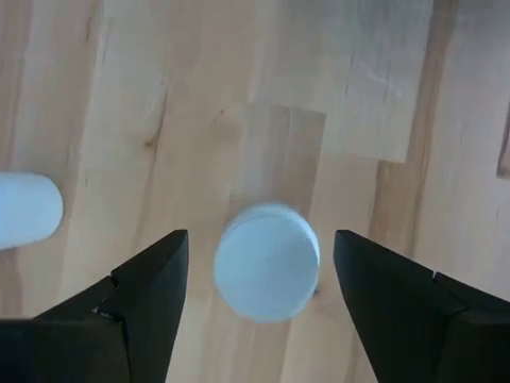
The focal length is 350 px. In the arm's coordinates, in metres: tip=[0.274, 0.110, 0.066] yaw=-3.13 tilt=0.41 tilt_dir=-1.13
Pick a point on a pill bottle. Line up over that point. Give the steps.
Pill bottle: pixel (268, 262)
Where the gripper would land: (272, 244)
Gap right in the picture: about -0.001 m
Gap up in the picture: about -0.006 m
Picture right, in the arm's axes = (cos(yaw), sin(yaw)) = (cos(-3.13), sin(-3.13)) = (-1.000, -0.012)
Picture up, in the arm's axes = (-sin(yaw), cos(yaw)) = (0.012, -1.000)
Move = gap right * picture right + gap up * picture up = -0.001 * (-1.000, -0.012) + (-0.006) * (0.012, -1.000) = (0.001, 0.006) m
Goal = tip + move = (0.274, 0.110) + (0.001, 0.006) = (0.275, 0.116) m
Distance to move = sqrt(0.001^2 + 0.006^2) = 0.006 m
Already lined up (within 0.02 m)? 0.006 < 0.02, so yes
